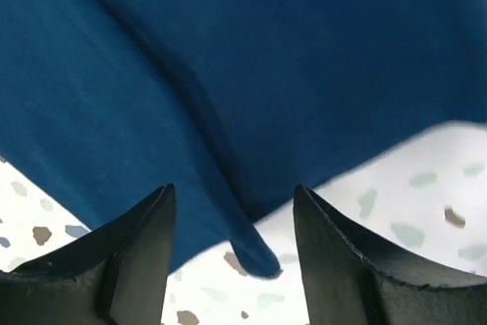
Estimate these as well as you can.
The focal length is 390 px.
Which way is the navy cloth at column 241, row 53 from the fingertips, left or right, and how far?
0.1 in right

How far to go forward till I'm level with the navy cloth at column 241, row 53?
Approximately 1.4 in

